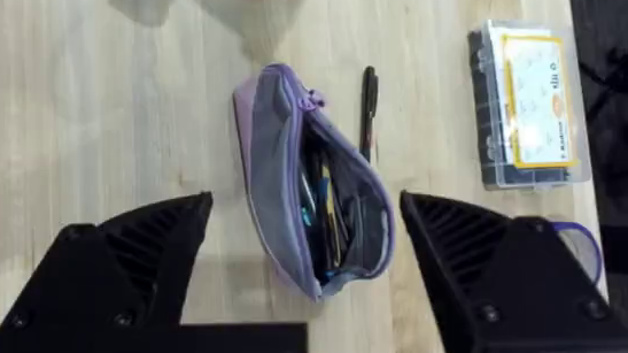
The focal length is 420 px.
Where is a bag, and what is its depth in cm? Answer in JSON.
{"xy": [311, 177], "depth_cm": 40.3}
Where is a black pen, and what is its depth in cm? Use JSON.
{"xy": [370, 89], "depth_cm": 46.2}
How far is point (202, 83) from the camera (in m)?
0.417
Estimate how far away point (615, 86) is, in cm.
141.3
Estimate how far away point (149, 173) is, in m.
0.394
